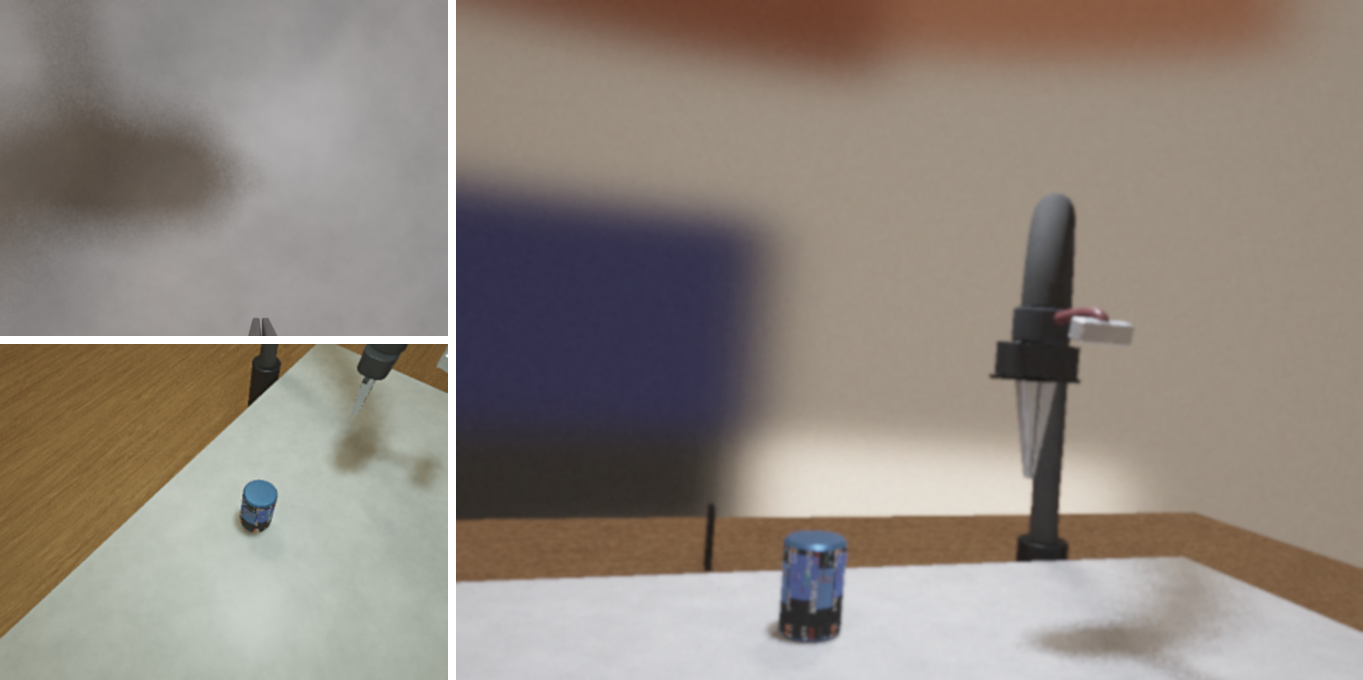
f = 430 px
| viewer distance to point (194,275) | 38.5 centimetres |
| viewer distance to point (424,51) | 34.3 centimetres |
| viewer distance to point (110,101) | 35.5 centimetres |
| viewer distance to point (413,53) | 34.3 centimetres |
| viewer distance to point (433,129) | 35.5 centimetres |
